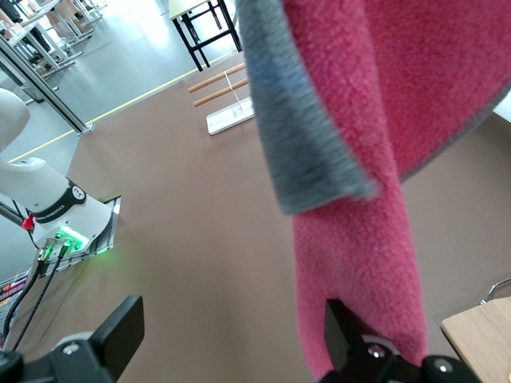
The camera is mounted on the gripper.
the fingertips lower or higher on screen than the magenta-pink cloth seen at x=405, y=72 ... lower
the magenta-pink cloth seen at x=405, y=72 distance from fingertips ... 0.136 meters
